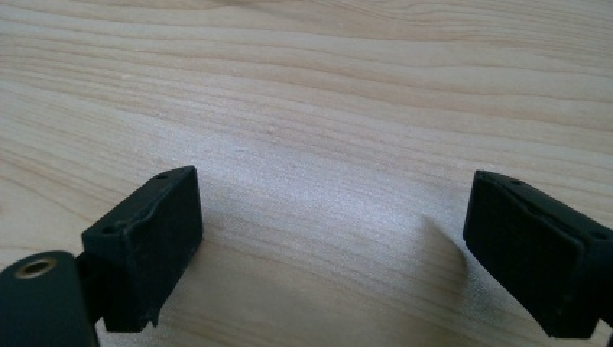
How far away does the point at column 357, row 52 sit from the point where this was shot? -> Around 14.0 centimeters
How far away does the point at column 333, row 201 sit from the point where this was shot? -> Around 10.7 centimeters
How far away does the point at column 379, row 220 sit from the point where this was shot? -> Around 10.5 centimeters
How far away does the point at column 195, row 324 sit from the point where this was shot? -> Around 8.8 centimeters
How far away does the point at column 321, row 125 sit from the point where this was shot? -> Around 12.1 centimeters
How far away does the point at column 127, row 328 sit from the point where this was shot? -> Around 6.3 centimeters
